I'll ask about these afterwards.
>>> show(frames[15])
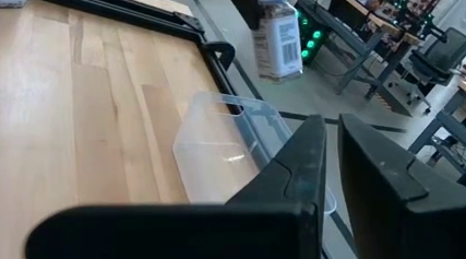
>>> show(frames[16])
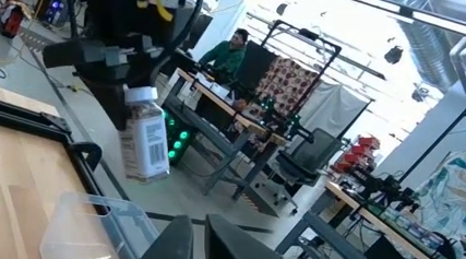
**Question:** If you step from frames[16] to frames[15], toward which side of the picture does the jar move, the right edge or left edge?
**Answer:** right edge

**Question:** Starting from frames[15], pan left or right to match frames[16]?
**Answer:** right

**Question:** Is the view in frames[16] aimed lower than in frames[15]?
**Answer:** no

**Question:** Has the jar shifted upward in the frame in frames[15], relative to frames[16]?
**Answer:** yes

